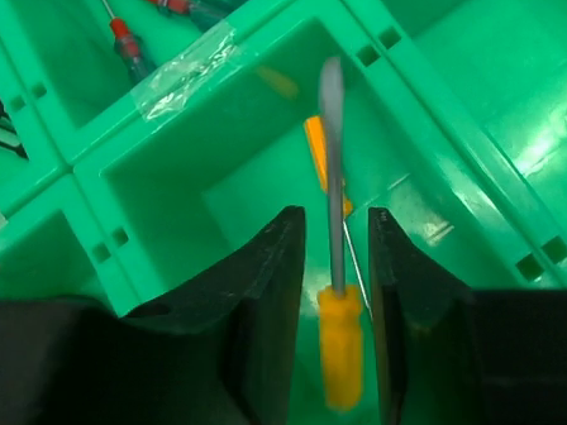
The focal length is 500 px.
**Question:** how much distance between gripper fingers and the green tray located at x=562, y=12
Give it in inches. A rough figure will do. Say it as you would aloud.
**Answer:** Six inches

